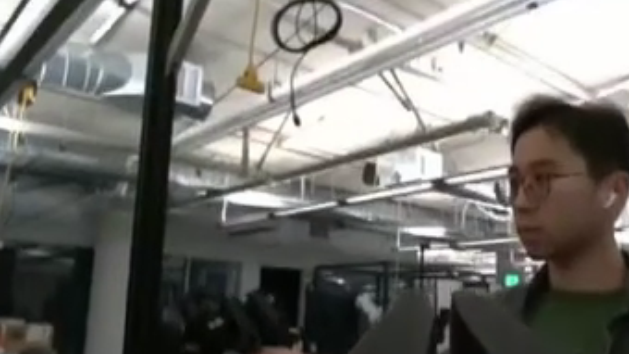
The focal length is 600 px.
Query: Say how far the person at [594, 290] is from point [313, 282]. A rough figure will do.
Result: 4.7 m.
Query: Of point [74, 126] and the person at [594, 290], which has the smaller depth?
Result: The person at [594, 290].
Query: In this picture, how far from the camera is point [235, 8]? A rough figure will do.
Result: 3.7 m.
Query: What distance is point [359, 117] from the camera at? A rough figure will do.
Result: 4.8 m.
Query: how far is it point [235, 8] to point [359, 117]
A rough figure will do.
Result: 1.5 m.
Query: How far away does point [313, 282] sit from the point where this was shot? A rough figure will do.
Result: 5.4 m.
